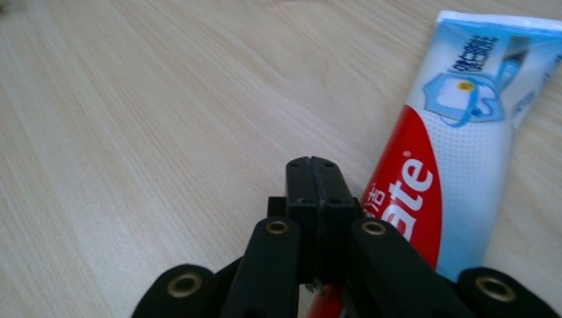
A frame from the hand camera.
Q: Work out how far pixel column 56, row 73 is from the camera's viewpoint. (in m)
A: Close to 0.17 m.
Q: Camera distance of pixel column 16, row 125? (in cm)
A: 16 cm or so.
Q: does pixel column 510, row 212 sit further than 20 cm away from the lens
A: No.
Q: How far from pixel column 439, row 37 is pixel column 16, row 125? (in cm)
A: Roughly 23 cm.
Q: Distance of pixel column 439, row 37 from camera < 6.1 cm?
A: No.
